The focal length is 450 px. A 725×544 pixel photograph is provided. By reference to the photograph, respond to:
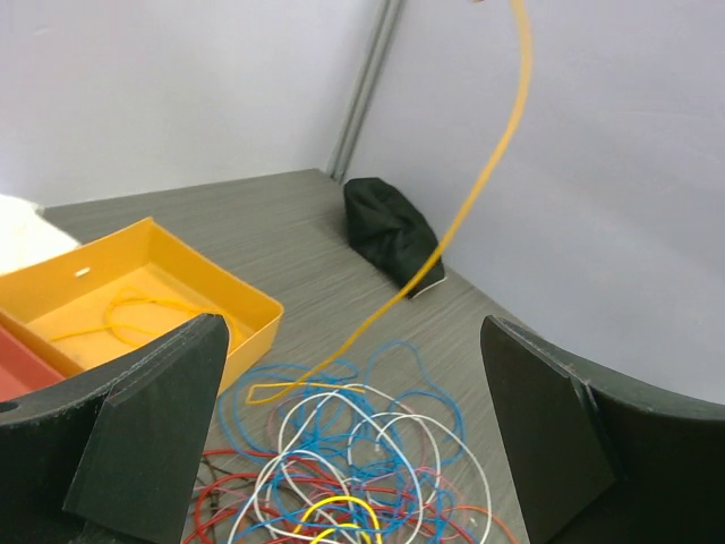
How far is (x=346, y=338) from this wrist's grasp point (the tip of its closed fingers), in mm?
409

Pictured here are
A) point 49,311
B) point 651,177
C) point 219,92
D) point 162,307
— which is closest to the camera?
point 49,311

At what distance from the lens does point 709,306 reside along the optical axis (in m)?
0.588

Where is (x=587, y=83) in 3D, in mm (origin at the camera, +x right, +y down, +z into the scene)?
(310, -265, 611)

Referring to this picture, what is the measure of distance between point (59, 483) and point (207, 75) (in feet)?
2.131

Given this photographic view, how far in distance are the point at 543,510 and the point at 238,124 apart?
0.709 meters

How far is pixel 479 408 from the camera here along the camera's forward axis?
0.533 m

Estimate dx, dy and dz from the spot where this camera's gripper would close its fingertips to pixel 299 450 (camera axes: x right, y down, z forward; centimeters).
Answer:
(-5.4, 13.9, 24.7)

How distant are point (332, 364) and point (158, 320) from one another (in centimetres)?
19.7

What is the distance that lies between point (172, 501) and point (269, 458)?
315 mm

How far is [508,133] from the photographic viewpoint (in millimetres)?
689

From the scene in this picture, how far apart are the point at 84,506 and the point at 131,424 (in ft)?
0.056

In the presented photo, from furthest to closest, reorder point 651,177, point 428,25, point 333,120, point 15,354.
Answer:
1. point 333,120
2. point 428,25
3. point 651,177
4. point 15,354

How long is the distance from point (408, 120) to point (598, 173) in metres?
0.338

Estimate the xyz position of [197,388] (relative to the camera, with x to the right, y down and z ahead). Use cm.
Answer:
(-4.6, 3.2, 12.4)

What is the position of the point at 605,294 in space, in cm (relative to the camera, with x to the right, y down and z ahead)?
(36.5, 3.0, 66.7)

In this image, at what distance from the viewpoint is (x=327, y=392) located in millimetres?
471

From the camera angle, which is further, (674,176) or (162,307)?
(674,176)

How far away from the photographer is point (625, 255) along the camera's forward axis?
63.6 centimetres

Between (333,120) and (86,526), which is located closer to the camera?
(86,526)

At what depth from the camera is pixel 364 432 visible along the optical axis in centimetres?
45.4

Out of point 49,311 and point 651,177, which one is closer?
point 49,311

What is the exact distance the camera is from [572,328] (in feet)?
2.330

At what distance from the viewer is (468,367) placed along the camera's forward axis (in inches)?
22.98

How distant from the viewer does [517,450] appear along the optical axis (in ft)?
0.391

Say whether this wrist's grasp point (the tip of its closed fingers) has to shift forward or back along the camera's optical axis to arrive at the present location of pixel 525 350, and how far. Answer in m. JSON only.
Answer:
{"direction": "back", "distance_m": 0.036}

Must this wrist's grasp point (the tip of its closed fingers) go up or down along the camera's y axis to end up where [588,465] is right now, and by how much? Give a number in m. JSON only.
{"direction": "down", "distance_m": 0.017}
